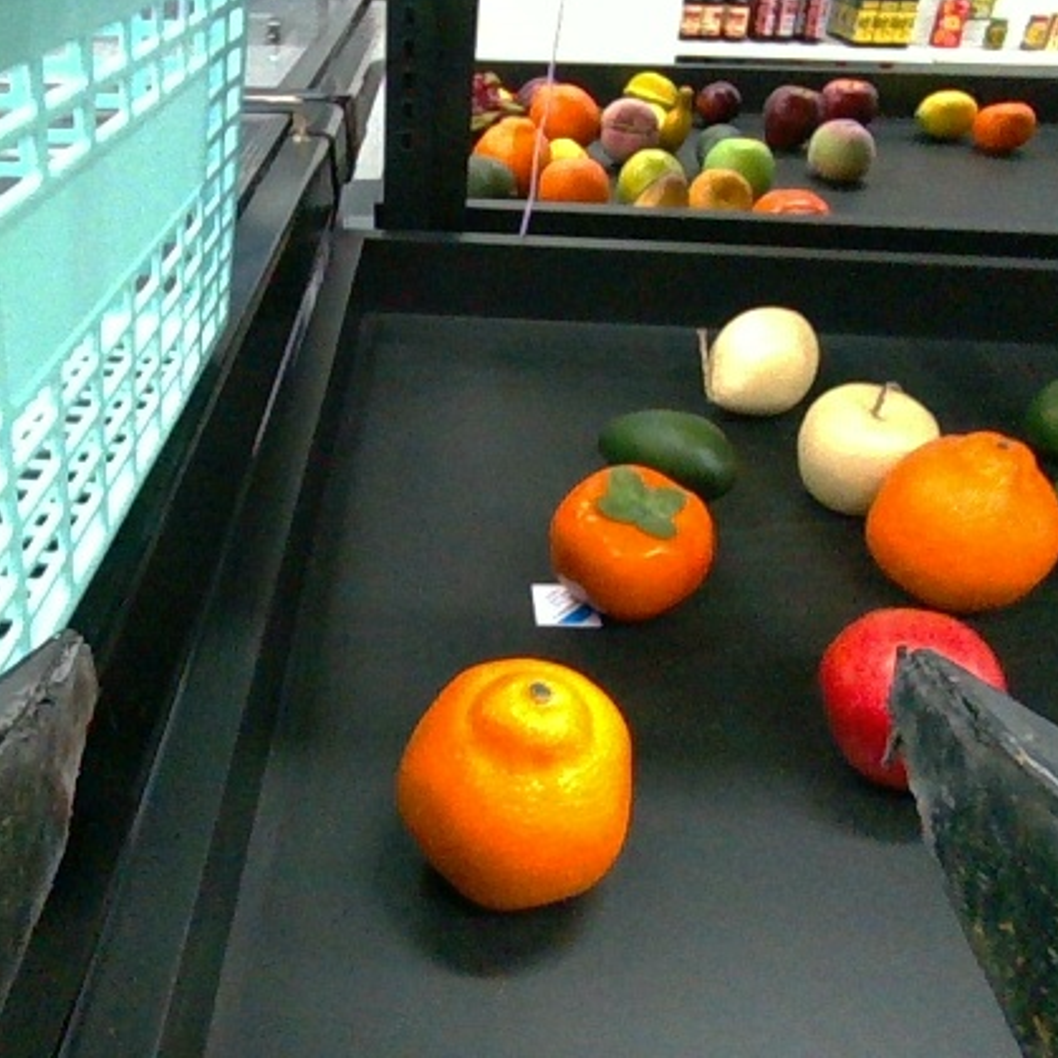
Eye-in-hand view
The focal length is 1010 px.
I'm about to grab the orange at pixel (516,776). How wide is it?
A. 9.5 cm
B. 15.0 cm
A.
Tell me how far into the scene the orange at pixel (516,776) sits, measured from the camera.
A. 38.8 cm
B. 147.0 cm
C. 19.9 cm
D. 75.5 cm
A.
